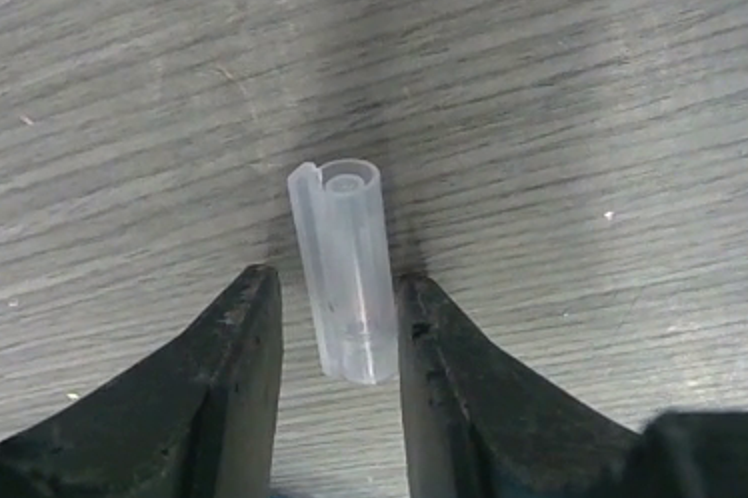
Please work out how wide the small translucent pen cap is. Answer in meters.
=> 0.014 m
